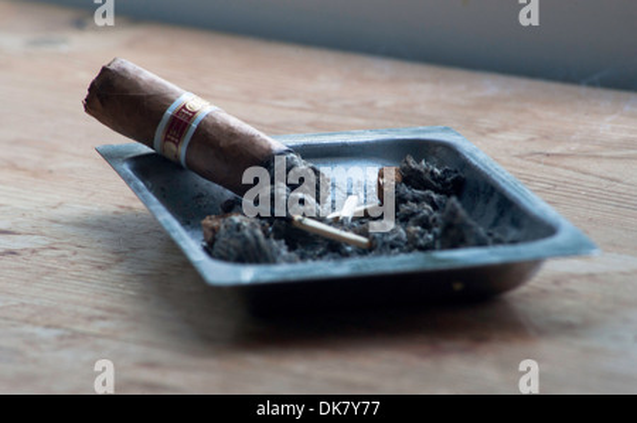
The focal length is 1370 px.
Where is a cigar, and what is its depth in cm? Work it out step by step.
Location: (179, 125)
Opposite edges: (92, 82), (264, 164)
Apparent span = √((264 - 92)² + (164 - 82)²) = 191 px
Actual span ≈ 5.7 cm
Depth = focal length · actual span / apparent span = 1370 · 5.7 / 191 = 40.9 cm
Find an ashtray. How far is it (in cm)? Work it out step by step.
Location: (365, 272)
Opposite edges: (145, 204), (595, 246)
Apparent span = √((595 - 145)² + (246 - 204)²) = 452 px
Actual span ≈ 12.0 cm
Depth = focal length · actual span / apparent span = 1370 · 12.0 / 452 = 36.4 cm
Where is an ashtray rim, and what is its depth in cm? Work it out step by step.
Location: (368, 266)
Opposite edges: (139, 198), (598, 249)
Apparent span = √((598 - 139)² + (249 - 198)²) = 462 px
Actual span ≈ 11.7 cm
Depth = focal length · actual span / apparent span = 1370 · 11.7 / 462 = 34.7 cm
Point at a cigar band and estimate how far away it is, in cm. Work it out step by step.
Location: (180, 126)
Opposite edges: (163, 154), (197, 96)
Apparent span = √((197 - 163)² + (154 - 96)²) = 67 px
Actual span ≈ 2.0 cm
Depth = focal length · actual span / apparent span = 1370 · 2.0 / 67 = 40.9 cm
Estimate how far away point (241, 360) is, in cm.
34.7
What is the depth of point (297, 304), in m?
0.356
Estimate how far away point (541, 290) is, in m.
0.381
